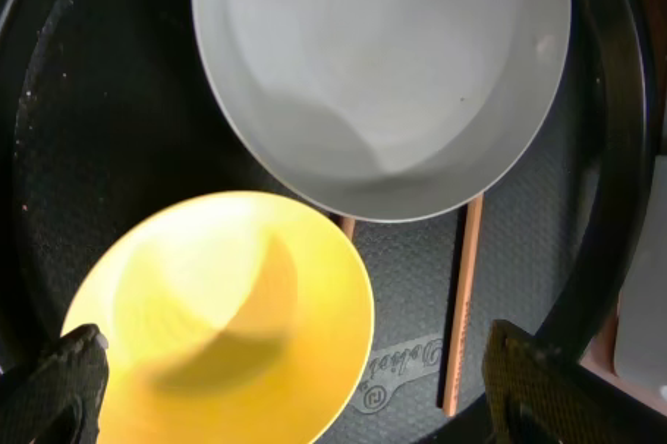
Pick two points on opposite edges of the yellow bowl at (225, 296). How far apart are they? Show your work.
Actual size: about 11.9 cm
Opposite edges: (66, 317), (373, 317)
Size in the image = 373 - 66 = 307 px
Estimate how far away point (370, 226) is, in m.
0.25
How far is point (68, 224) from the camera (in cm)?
19.5
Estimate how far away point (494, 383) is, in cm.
9.1
